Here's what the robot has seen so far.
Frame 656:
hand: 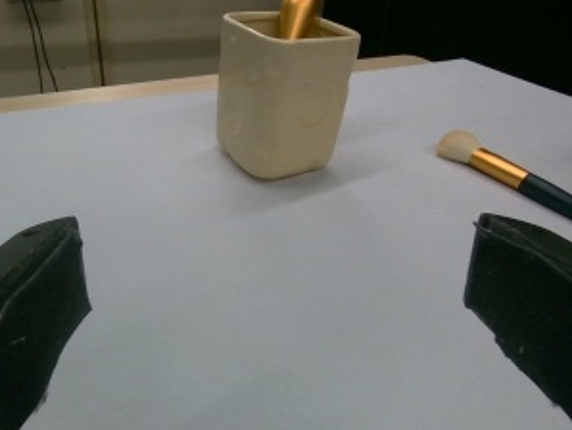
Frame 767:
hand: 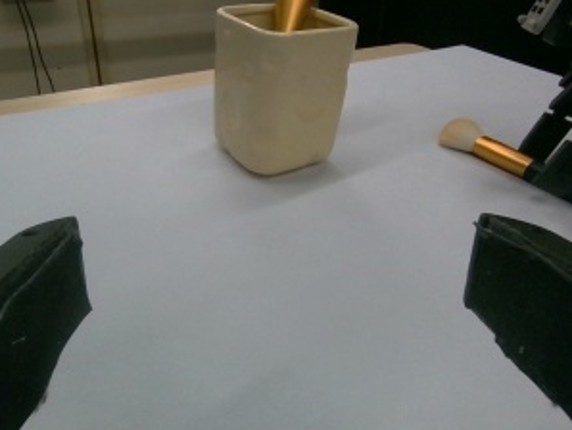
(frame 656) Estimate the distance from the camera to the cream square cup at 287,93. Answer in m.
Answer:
The depth is 0.279 meters.
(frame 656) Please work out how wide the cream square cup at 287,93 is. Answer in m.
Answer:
0.095 meters or so.
